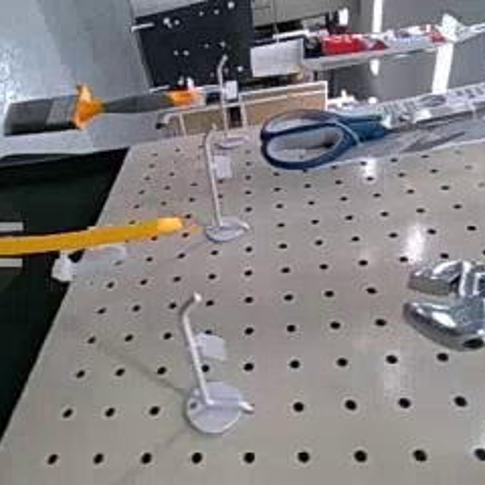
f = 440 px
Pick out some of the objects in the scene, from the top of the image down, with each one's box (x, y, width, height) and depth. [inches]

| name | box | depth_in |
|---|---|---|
| red packaged tool | [321, 34, 47, 21] | 16.9 |
| white pegboard hook | [202, 125, 49, 118] | 15.5 |
| white pegboard hook | [178, 293, 77, 141] | 10.2 |

